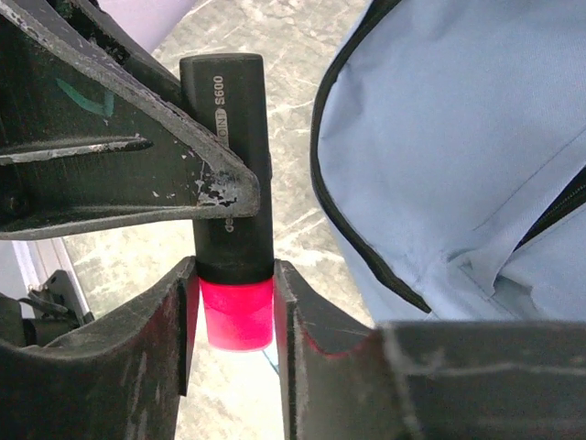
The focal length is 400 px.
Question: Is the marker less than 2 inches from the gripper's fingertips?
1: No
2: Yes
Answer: 1

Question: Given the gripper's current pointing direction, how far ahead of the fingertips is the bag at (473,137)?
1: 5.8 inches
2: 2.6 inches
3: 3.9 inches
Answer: 1

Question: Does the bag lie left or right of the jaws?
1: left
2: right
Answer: 2

